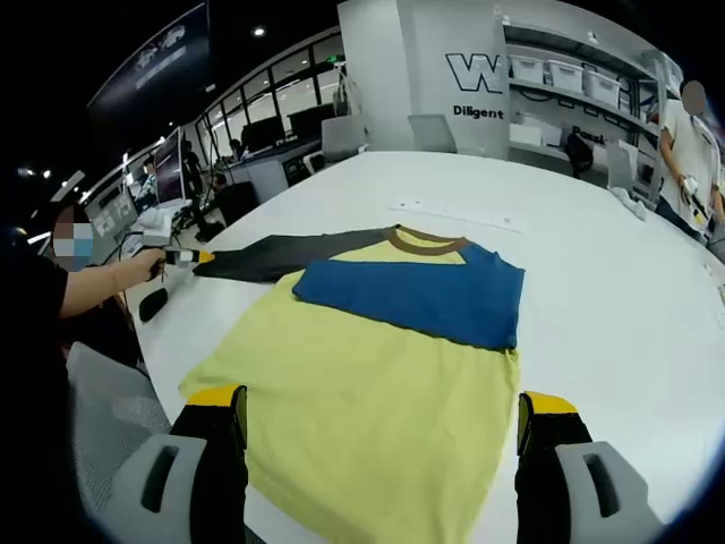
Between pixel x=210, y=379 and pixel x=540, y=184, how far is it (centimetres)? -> Around 92.8 centimeters.
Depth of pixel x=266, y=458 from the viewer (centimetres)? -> Around 16.6 centimeters.
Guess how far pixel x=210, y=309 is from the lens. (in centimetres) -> Around 34.2 centimeters.
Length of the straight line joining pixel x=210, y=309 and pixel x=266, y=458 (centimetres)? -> Around 28.1 centimeters.
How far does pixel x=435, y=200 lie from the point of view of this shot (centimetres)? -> Around 52.2 centimeters.
